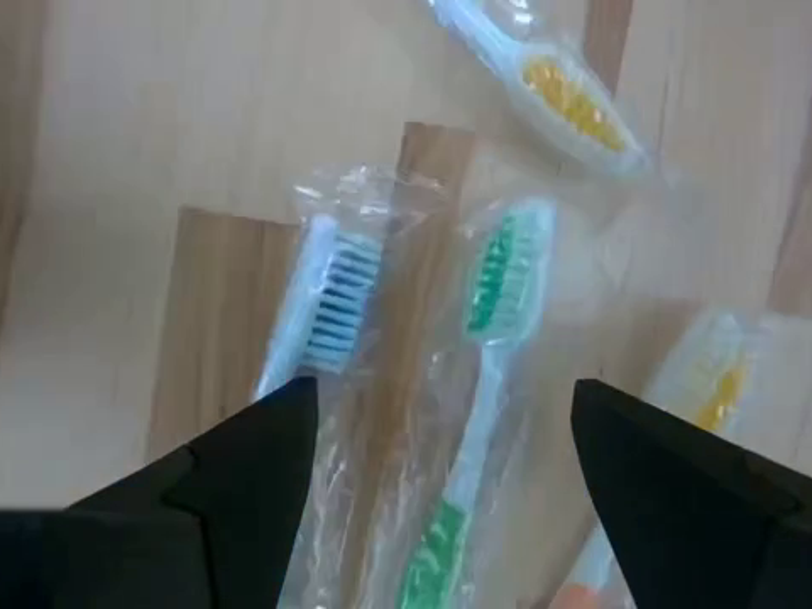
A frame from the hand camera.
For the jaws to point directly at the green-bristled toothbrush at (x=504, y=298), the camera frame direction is up.
